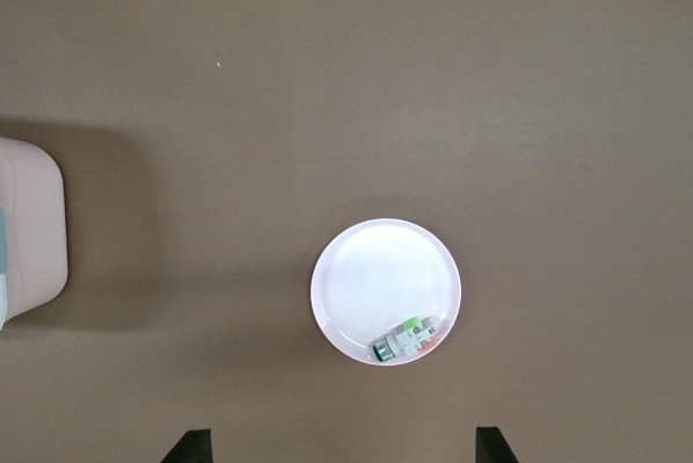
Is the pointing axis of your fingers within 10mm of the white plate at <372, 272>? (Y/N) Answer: N
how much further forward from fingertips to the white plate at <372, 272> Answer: The white plate at <372, 272>: 15.8in.
